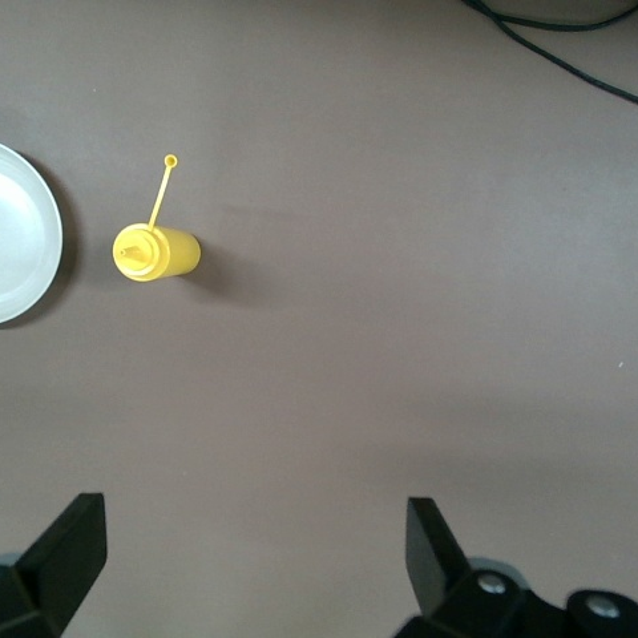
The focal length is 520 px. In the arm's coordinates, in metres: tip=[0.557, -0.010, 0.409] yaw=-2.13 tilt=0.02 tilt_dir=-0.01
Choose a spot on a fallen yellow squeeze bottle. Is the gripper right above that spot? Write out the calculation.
Fallen yellow squeeze bottle: pixel (156, 251)
Going straight down, the gripper lands at: (284, 338)
Gap right in the image ≈ -0.100 m
Gap up in the image ≈ 0.092 m
Image right, in the arm's axes = (cos(yaw), sin(yaw)) = (cos(-2.13), sin(-2.13)) = (-0.531, -0.848)
Image up, in the arm's axes = (-sin(yaw), cos(yaw)) = (0.848, -0.531)
Move = gap right × image right + gap up × image up = -0.100 × (-0.531, -0.848) + 0.092 × (0.848, -0.531) = (0.131, 0.036) m
New position = tip + move = (0.557, -0.010) + (0.131, 0.036) = (0.688, 0.026) m
Length of the move = √(0.131² + 0.036²) = 0.136 m
Lined up (within 0.02 m)? 0.136 ≥ 0.02, so no
